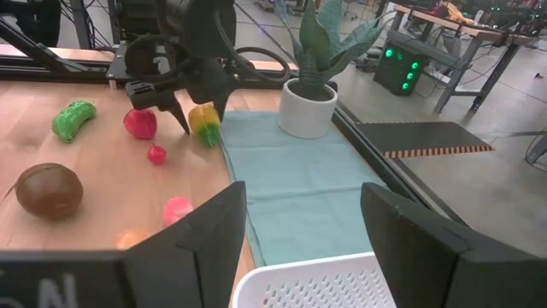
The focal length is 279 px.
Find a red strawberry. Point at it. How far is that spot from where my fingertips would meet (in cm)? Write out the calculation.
Where the fingertips would meet: pixel (299, 199), depth: about 10.9 cm
Red strawberry: pixel (140, 124), depth: about 40.6 cm
Forward = object depth - fingertip depth = 40.6 - 10.9 = 29.7 cm
Right of the fingertips: about -20.4 cm
Down from the fingertips: about -5.9 cm
Distance = sqrt(forward^2 + right^2 + down^2) = sqrt(29.7^2 + (-20.4)^2 + (-5.9)^2) = 36.5 cm
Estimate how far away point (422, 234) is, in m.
0.066
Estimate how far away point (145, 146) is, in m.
0.408
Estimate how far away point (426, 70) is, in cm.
310.5
